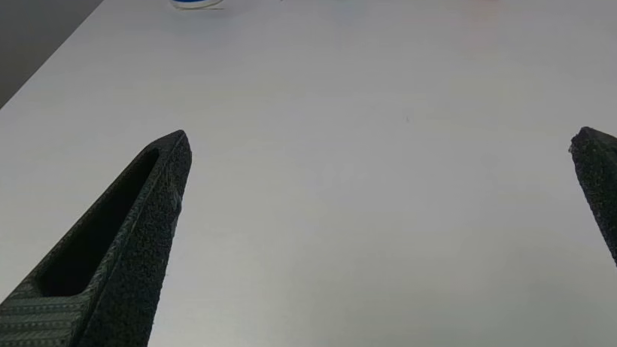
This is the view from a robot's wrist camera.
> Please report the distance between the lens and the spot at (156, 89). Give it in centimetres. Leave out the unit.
40.5
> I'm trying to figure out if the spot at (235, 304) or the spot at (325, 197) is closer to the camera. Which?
spot at (235, 304)
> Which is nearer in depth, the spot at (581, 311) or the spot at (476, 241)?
spot at (581, 311)
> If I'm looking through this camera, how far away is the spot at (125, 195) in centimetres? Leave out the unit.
9.7
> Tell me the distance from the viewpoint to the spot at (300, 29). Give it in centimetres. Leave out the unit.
46.2
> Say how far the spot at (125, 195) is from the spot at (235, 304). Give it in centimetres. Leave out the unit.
16.9
